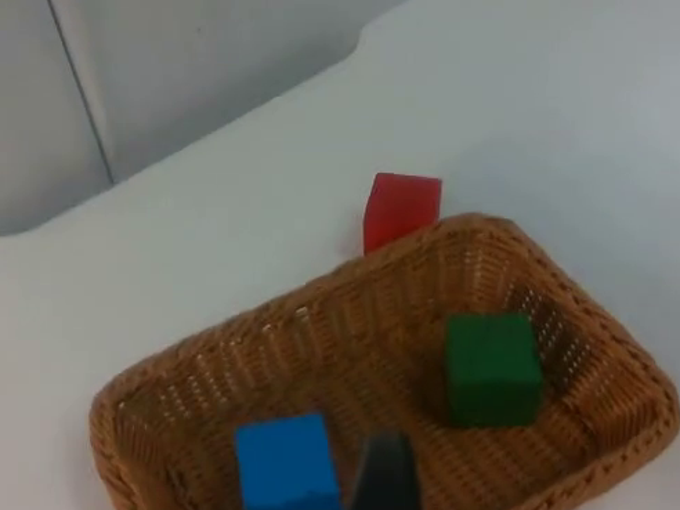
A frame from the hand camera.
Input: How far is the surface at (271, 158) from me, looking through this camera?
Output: 709 millimeters
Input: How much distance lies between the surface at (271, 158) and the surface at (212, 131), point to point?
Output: 96 millimeters
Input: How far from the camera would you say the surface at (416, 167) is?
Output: 693 millimeters
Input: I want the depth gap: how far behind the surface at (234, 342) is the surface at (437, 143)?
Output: 201 millimeters
